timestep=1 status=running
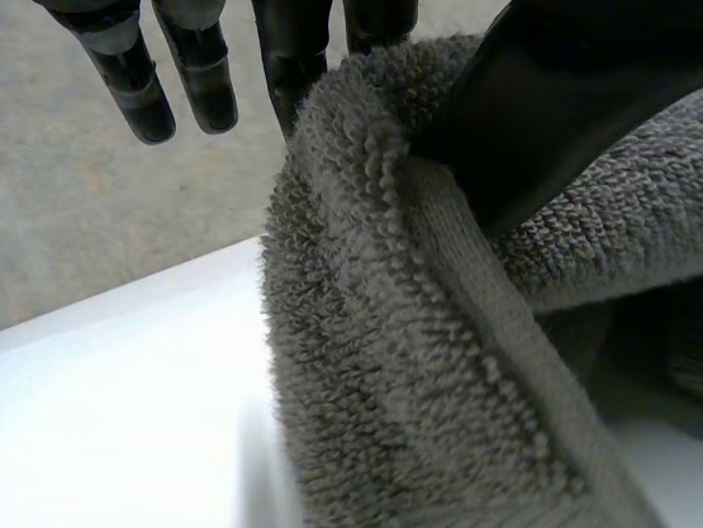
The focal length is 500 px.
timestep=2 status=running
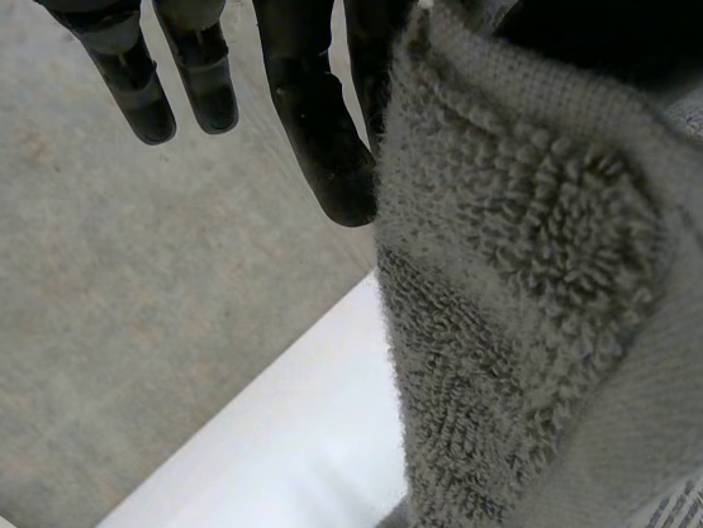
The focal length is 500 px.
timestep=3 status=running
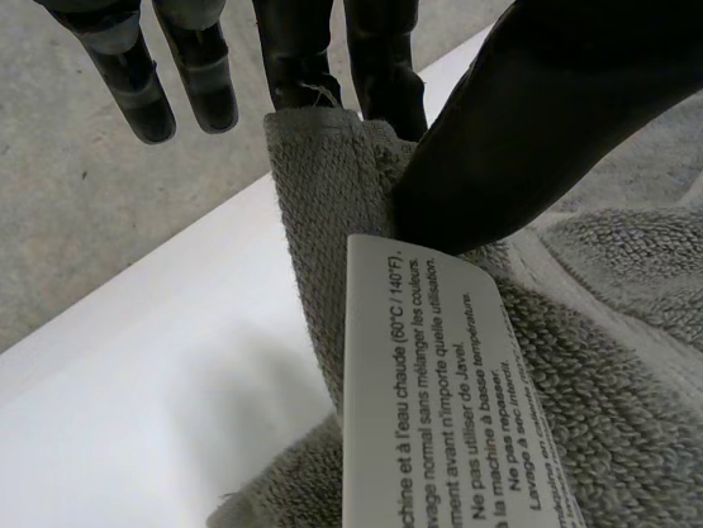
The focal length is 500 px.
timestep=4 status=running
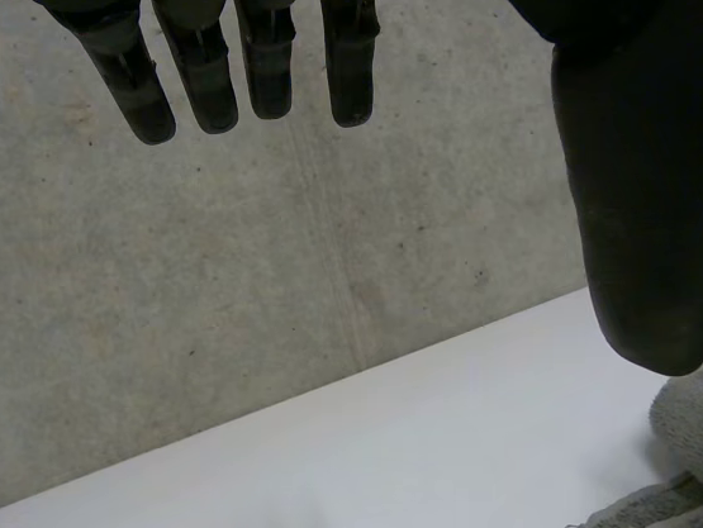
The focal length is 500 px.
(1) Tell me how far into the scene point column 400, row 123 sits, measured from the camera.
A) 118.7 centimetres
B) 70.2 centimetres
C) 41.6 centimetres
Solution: B
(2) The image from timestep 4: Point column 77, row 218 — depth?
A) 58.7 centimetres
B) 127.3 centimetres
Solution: A
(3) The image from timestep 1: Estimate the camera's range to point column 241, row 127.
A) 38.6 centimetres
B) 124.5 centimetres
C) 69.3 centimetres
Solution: C
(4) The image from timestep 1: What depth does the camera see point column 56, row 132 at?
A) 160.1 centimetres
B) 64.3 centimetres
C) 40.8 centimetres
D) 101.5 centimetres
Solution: B
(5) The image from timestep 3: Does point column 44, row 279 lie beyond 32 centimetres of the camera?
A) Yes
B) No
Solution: A
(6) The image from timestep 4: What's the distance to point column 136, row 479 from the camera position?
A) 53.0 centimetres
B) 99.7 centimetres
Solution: A
